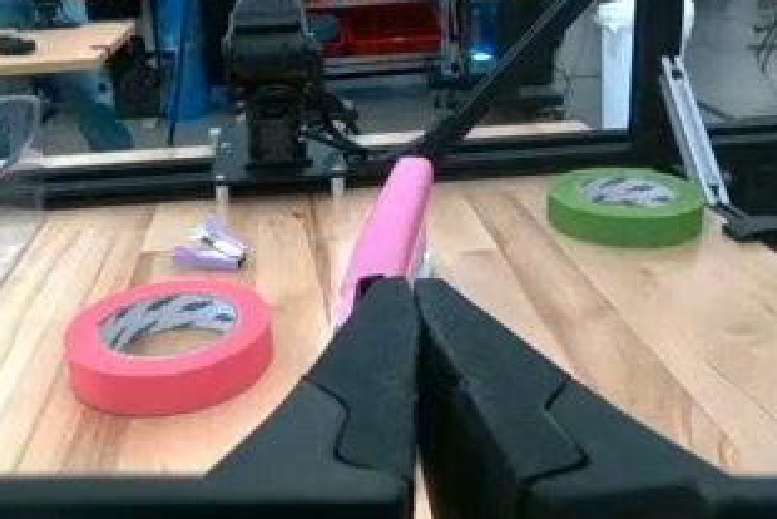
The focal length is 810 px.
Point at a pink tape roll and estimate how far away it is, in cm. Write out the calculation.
Position in the image: (126, 384)
Edge pixels: (65, 361), (272, 335)
Size in pixels = √((272 − 65)² + (361 − 335)²) = 209 px
Actual size ≈ 11.4 cm
Distance = focal length × actual size ÷ size in pixels = 810 × 11.4 ÷ 209 = 44.2 cm
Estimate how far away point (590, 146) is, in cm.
81.0
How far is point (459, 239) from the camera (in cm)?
64.1
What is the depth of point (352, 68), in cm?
458.8
